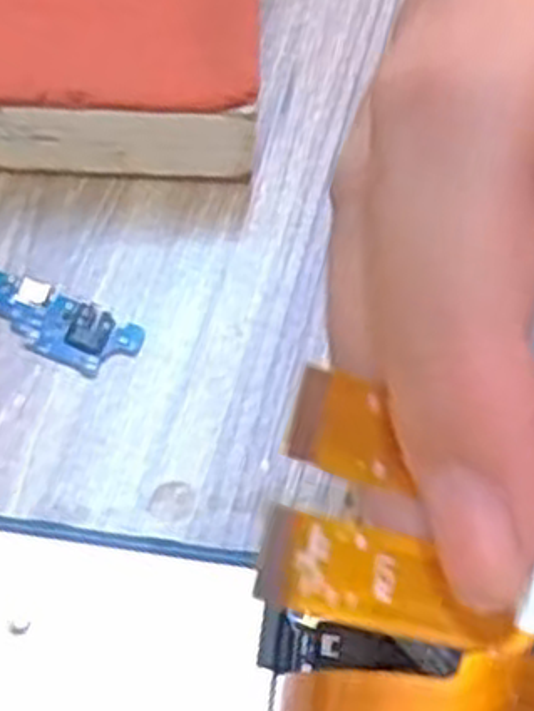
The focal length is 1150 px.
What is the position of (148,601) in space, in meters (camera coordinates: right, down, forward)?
(-0.028, 0.058, 0.277)

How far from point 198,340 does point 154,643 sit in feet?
0.27

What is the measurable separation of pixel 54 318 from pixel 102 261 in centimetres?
2.2

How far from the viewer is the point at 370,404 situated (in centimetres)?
14.4

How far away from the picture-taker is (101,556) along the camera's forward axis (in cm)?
28.0

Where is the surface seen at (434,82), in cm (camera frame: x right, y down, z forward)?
(2.0, -3.3, 13.6)

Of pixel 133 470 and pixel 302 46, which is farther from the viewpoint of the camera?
pixel 302 46

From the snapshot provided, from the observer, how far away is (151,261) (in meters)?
0.32

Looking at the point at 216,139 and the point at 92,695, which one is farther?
the point at 216,139

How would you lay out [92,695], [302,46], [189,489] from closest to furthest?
[92,695], [189,489], [302,46]

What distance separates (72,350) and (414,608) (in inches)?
7.04

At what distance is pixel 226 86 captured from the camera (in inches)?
11.57

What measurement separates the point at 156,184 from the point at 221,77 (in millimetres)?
43

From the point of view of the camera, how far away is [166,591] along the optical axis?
278mm

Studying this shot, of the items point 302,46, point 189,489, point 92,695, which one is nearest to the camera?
point 92,695

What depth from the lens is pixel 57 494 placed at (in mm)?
290

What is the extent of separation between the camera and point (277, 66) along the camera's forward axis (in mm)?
344

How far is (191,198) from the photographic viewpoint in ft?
1.07

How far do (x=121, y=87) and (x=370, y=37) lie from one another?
0.10 m

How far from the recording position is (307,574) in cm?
14.2

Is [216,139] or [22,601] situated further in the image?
[216,139]

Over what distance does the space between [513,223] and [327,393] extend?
0.100 feet

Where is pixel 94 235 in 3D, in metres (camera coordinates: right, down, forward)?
(-0.048, -0.034, 0.319)
